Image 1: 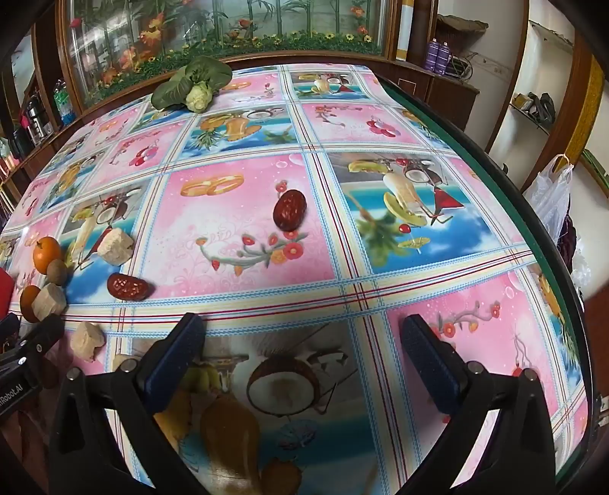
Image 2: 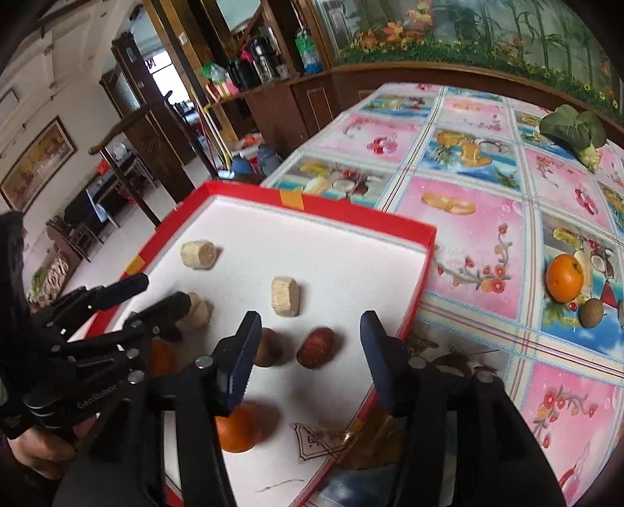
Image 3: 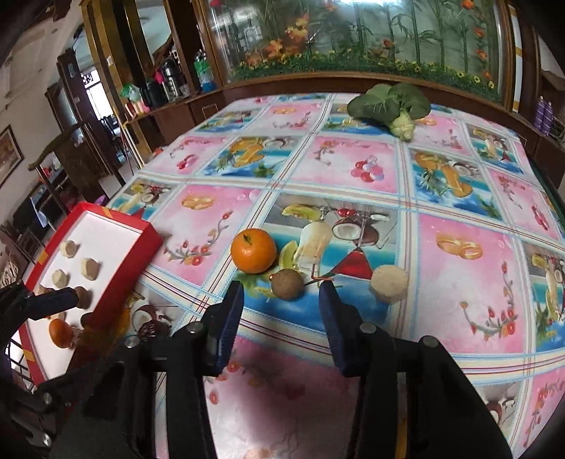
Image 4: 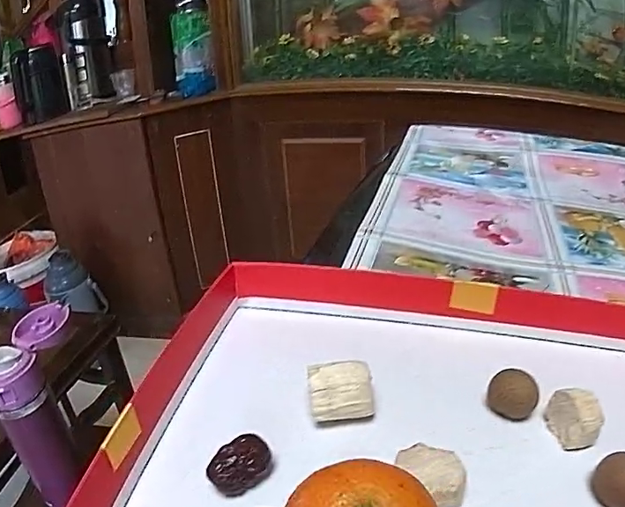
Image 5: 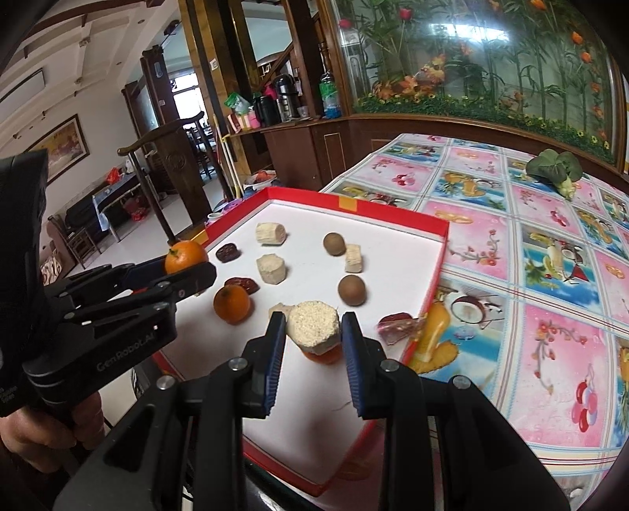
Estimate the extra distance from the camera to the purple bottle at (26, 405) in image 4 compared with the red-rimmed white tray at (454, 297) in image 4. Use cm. Around 15.0 cm.
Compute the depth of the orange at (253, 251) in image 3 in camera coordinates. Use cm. Around 15.2 cm.
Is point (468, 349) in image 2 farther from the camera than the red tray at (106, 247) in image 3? No.
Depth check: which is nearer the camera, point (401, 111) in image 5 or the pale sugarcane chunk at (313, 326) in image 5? The pale sugarcane chunk at (313, 326) in image 5.
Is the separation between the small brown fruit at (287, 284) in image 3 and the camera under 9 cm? No.
